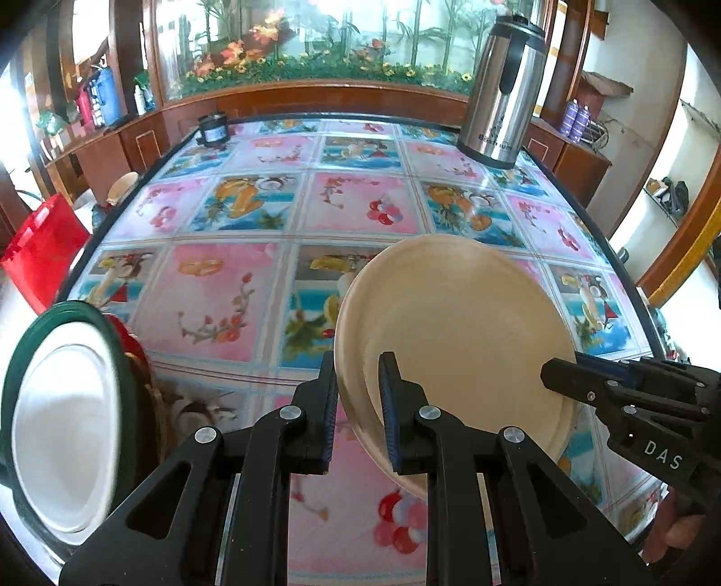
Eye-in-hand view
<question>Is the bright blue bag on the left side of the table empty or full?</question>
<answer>The bag on the left is red, not blue, and I can't tell how full it is.</answer>
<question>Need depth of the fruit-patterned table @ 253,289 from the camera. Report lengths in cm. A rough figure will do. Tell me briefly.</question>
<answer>I'd say 23 cm.</answer>
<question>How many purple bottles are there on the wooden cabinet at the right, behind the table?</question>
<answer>Two purple bottles</answer>
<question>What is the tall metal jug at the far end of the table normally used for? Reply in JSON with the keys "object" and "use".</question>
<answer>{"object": "thermos jug", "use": "keeping drinks hot or cold and pouring them"}</answer>
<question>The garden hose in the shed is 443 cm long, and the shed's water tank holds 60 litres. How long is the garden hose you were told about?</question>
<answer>443 cm</answer>
